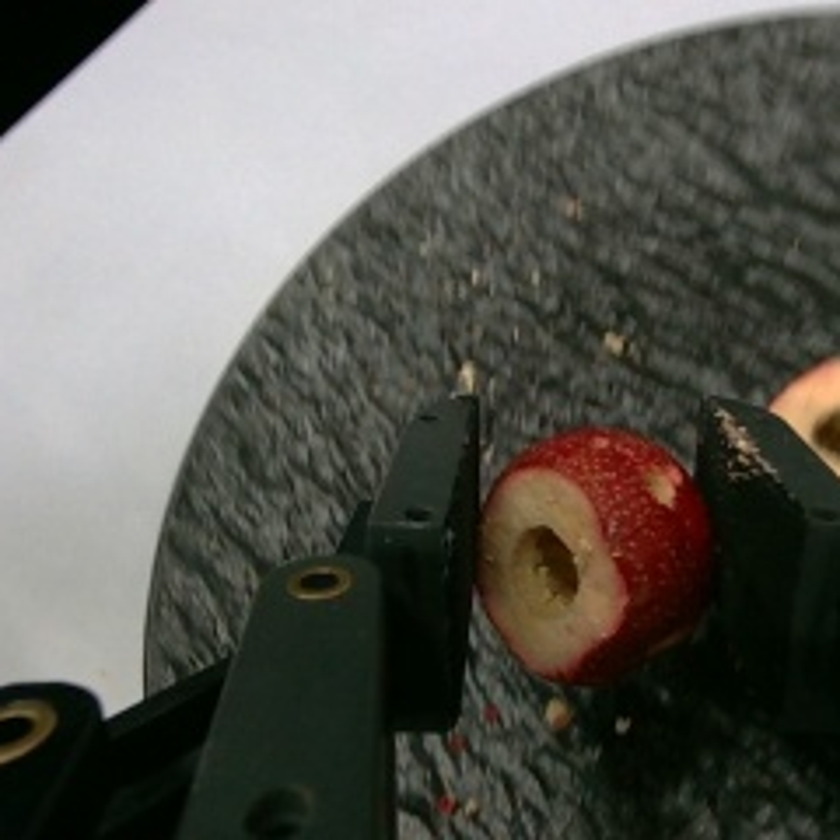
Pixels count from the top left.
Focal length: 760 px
Question: Measure the width of the red cored fruit at x=596, y=561 from the image. [cm] Reply in plain English.
Answer: The estimated width of the red cored fruit at x=596, y=561 is 3.0 centimeters.

Question: Report the depth value at the black slate plate. [cm] Reply in plain English.
Answer: The black slate plate lies at roughly 16.2 centimeters from the camera.

Question: please estimate depth for the red cored fruit at x=596, y=561
[cm] Reply in plain English.
Answer: From the lens, the red cored fruit at x=596, y=561 is about 8.5 centimeters away.

